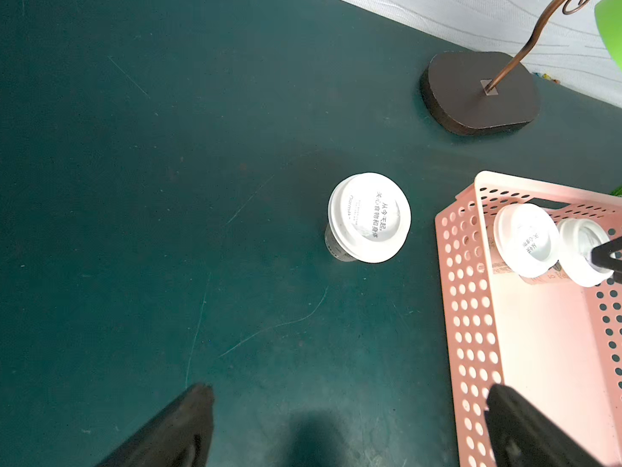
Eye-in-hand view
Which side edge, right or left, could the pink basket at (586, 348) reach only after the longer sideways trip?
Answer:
left
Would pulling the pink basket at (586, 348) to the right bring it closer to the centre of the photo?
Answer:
no
